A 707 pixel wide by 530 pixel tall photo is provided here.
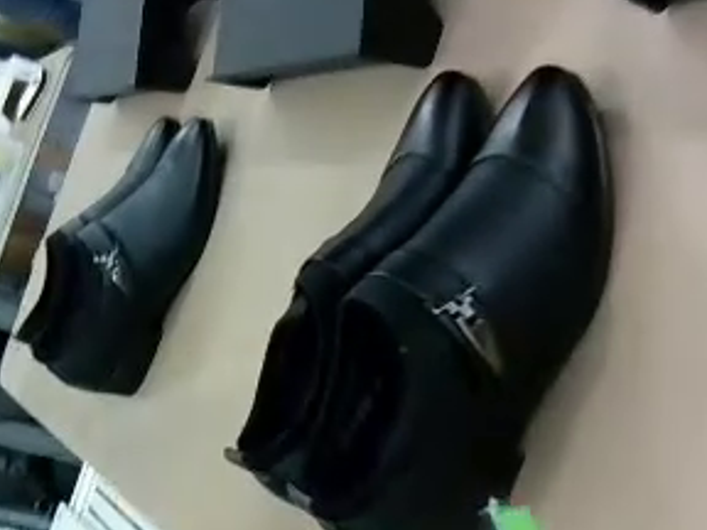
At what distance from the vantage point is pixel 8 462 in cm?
249.2

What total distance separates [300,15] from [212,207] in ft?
0.734

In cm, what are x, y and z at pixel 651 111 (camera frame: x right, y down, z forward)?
(16.1, -8.1, 45.1)

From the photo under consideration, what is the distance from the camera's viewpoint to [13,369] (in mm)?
1097

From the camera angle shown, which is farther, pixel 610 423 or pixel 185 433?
pixel 185 433

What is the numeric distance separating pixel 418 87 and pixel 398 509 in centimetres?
32.2

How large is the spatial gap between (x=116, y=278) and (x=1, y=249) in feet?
4.357

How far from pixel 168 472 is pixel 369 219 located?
326mm

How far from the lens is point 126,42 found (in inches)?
36.04

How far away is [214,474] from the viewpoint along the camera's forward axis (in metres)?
0.652

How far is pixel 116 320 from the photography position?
29.88 inches

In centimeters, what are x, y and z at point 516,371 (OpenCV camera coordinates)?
(7.9, 5.0, 42.0)

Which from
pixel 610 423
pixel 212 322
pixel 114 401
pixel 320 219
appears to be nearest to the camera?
pixel 610 423

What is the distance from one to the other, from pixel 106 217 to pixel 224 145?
13.0 centimetres

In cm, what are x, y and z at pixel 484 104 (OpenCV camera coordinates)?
(8.1, -9.7, 53.1)

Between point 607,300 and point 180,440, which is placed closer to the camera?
point 607,300

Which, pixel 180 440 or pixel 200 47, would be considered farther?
pixel 200 47

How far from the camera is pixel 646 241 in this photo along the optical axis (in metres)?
0.431

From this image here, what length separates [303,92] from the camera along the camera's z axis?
29.12 inches

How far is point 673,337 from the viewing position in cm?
40.3

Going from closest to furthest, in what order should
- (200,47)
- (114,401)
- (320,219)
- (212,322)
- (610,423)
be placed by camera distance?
(610,423), (320,219), (212,322), (114,401), (200,47)

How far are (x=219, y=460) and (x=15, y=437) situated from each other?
165.8cm

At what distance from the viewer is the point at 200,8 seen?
3.122 feet
